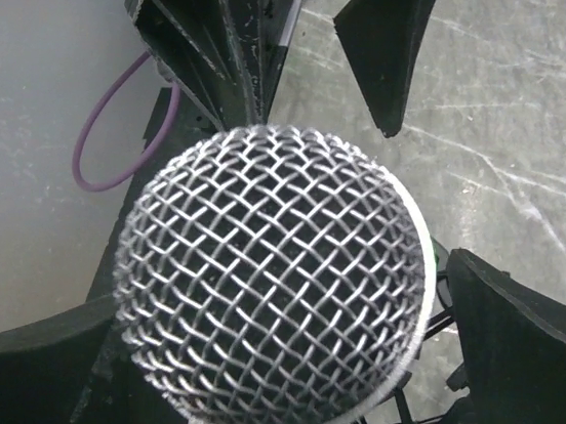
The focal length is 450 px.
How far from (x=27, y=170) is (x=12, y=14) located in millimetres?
249

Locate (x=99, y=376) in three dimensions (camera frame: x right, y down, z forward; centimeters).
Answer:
(-3.2, 3.0, 8.6)

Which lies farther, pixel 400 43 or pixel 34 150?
pixel 34 150

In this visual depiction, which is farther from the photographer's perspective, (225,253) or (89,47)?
(89,47)

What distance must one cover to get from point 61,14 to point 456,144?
518 millimetres

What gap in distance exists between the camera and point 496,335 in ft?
0.318

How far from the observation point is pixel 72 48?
57.0 centimetres

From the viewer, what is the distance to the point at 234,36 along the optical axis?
16.1 cm

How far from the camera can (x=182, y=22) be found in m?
0.178

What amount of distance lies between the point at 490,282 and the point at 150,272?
78mm

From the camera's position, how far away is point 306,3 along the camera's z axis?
0.513m

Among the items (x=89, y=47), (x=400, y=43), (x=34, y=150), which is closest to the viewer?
(x=400, y=43)

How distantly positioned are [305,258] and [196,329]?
0.021 m

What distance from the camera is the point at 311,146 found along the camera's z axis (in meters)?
0.078

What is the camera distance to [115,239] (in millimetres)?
451

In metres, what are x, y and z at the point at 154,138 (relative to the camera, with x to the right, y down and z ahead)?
(-0.131, -0.076, 0.485)

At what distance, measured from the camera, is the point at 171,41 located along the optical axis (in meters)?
0.194

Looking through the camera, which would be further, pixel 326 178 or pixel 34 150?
pixel 34 150

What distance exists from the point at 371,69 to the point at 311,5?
0.315 metres

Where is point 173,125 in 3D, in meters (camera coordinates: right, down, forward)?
(-0.111, -0.090, 0.483)

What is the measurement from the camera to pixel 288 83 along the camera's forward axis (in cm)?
47.6

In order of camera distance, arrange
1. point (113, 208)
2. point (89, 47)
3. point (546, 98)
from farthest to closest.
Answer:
point (89, 47) > point (113, 208) > point (546, 98)
